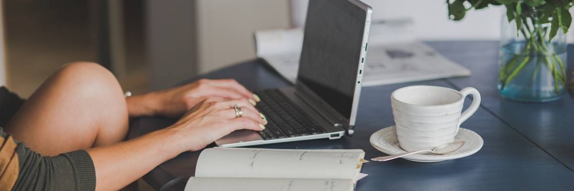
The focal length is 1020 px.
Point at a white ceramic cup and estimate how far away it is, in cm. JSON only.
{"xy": [430, 114], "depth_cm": 132.4}
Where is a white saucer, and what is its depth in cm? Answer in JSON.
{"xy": [393, 147], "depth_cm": 138.6}
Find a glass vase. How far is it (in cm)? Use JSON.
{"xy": [531, 62], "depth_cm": 159.9}
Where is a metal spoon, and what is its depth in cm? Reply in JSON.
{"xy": [436, 151], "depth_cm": 135.3}
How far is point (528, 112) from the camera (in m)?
1.558
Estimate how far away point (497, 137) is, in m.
1.447
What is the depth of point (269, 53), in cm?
198.1
